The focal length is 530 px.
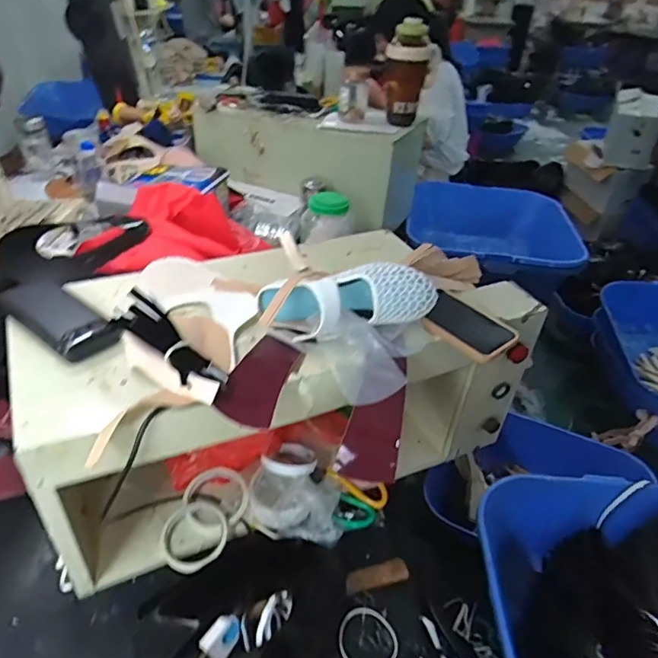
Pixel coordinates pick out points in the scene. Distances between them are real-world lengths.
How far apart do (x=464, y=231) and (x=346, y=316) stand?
1.397 m

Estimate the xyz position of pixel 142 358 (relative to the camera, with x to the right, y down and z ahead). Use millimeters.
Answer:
(-217, 34, 609)

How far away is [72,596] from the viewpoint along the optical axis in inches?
25.28

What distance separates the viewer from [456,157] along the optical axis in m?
2.107

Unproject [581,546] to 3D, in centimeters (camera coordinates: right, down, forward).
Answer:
(45.4, 39.2, 95.9)

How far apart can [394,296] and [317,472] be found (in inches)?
12.90

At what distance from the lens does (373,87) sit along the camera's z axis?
6.324ft

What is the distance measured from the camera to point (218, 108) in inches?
58.95

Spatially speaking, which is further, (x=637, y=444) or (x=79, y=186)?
(x=637, y=444)

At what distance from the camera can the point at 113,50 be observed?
1779 millimetres

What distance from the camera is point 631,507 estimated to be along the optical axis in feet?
3.210

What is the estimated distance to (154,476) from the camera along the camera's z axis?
0.773 meters

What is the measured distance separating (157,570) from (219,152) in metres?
1.192

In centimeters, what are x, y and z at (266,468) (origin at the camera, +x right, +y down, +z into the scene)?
(-9.2, 20.4, 76.4)

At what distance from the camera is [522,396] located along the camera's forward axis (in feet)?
6.569

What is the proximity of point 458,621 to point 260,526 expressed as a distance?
80.6 cm

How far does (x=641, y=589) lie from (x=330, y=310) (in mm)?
777

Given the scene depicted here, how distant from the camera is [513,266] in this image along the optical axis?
1460 millimetres

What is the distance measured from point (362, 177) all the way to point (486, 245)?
748mm

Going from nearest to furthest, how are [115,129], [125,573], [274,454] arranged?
[125,573]
[274,454]
[115,129]

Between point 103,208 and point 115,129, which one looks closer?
point 103,208

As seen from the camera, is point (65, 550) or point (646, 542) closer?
point (65, 550)

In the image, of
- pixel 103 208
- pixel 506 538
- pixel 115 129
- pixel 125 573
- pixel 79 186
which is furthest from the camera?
pixel 115 129
